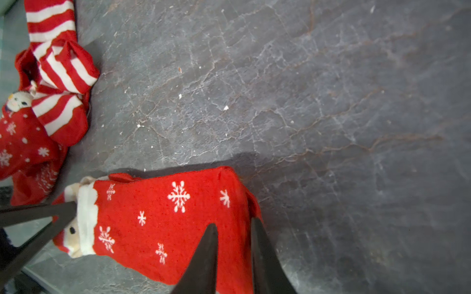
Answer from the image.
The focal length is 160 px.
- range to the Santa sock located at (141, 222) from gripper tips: 3.6 inches
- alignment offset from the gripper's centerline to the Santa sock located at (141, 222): 3.1 inches left, then 1.3 inches down
